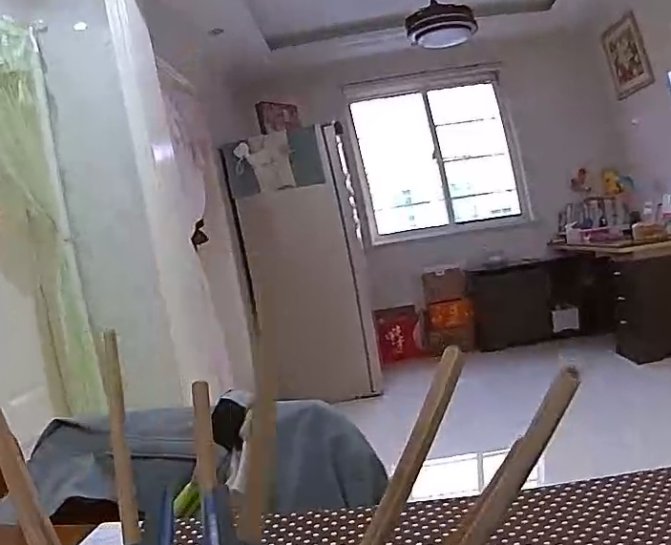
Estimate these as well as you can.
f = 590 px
<question>Which of the spot at pixel 178,201 and the spot at pixel 532,302 is the camera farther from?
[A] the spot at pixel 178,201 [B] the spot at pixel 532,302</question>
<answer>B</answer>
<question>Which of the spot at pixel 217,529 and the spot at pixel 612,349 is the camera farther from?
[A] the spot at pixel 217,529 [B] the spot at pixel 612,349</question>
<answer>B</answer>
<question>Which of the spot at pixel 494,326 and the spot at pixel 247,143 is the camera farther from?
[A] the spot at pixel 494,326 [B] the spot at pixel 247,143</question>
<answer>A</answer>
<question>Where along the depth axis is the spot at pixel 363,223, counting from the camera?
[A] 2.69 meters [B] 4.92 meters</question>
<answer>B</answer>
<question>How far is the spot at pixel 612,349 away from the spot at pixel 247,143?
[A] 4.37 meters [B] 1.17 meters [C] 1.82 meters [D] 2.82 meters</question>
<answer>D</answer>
